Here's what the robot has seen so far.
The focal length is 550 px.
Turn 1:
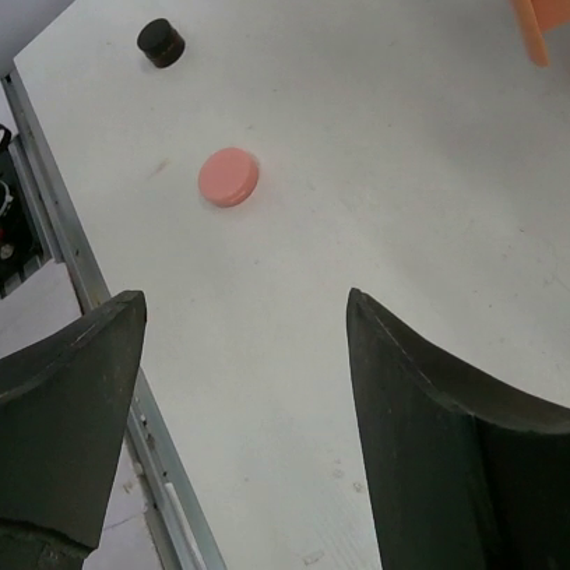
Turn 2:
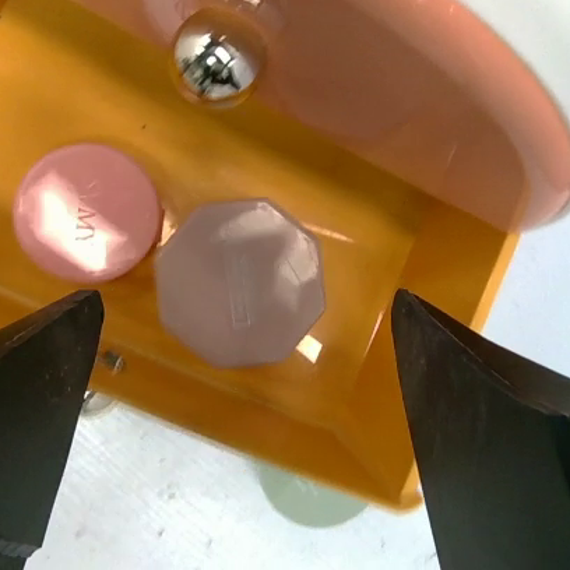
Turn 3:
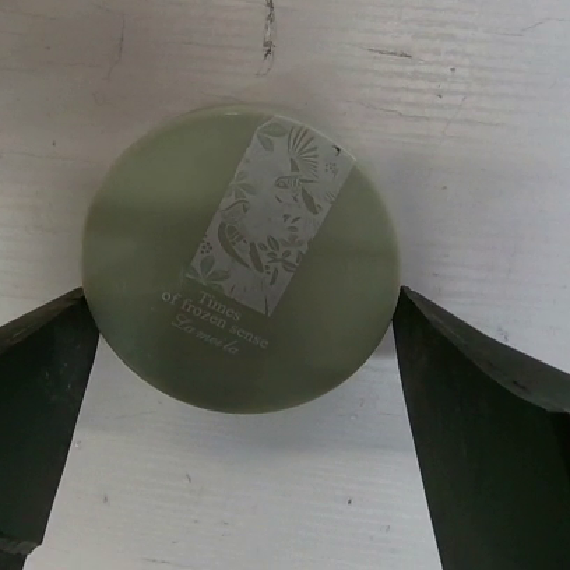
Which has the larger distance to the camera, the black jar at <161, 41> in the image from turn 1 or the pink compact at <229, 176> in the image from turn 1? black jar
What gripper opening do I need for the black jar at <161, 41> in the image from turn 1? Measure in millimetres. 53
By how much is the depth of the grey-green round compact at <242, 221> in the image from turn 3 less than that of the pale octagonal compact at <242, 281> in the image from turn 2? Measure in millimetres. 85
